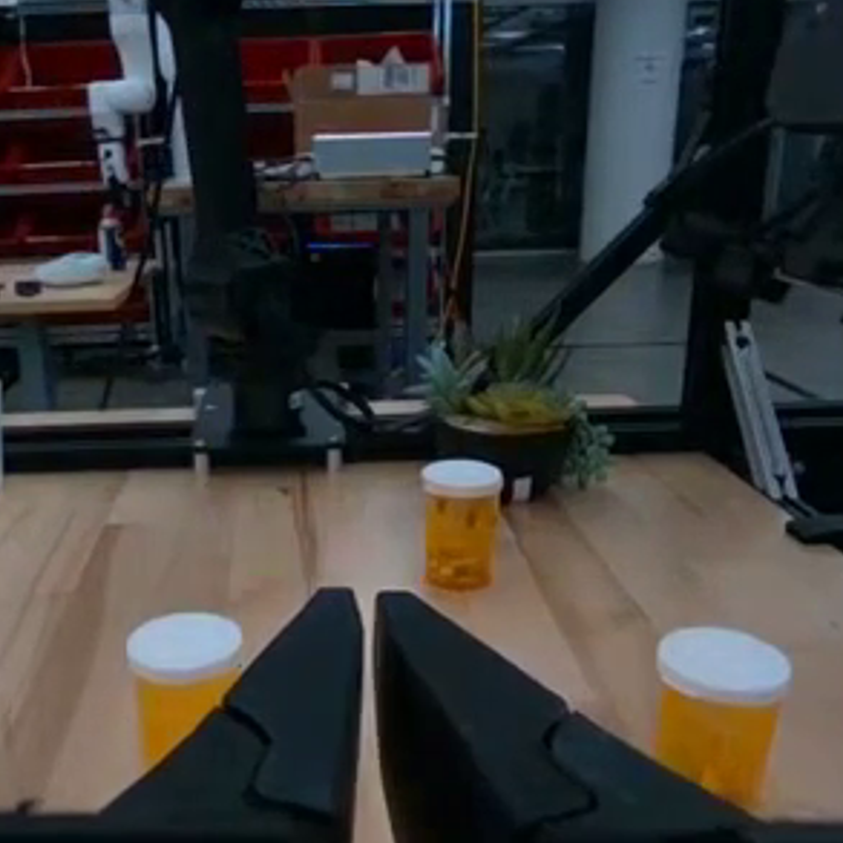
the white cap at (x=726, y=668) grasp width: 47 mm
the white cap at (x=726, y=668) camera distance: 337 mm
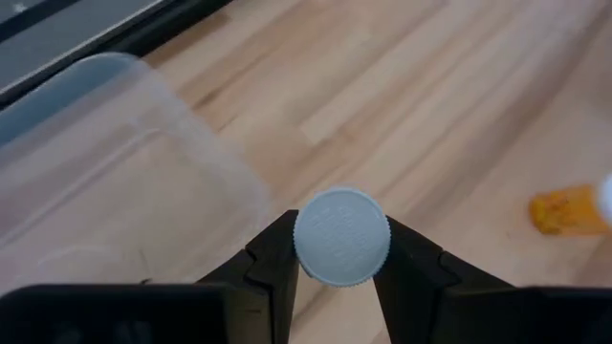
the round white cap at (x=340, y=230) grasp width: 27 mm
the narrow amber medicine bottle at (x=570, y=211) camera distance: 235 mm
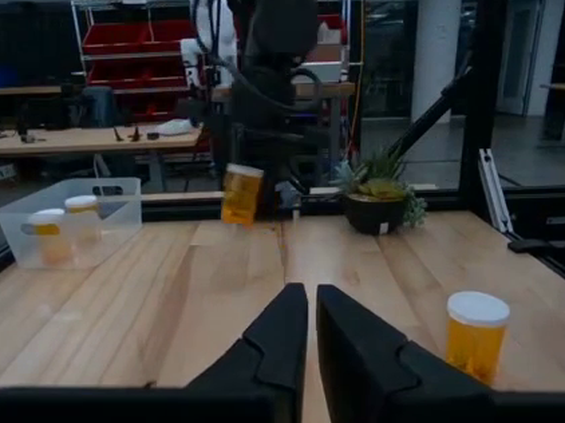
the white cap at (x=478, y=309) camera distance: 337 mm
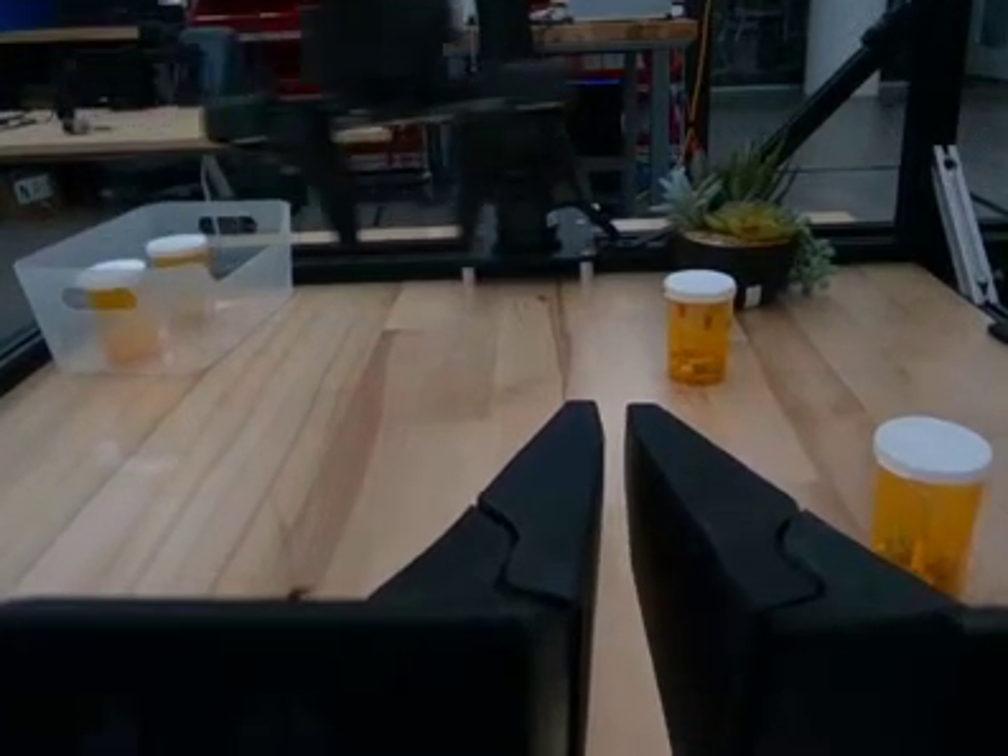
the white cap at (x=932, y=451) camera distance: 337 mm
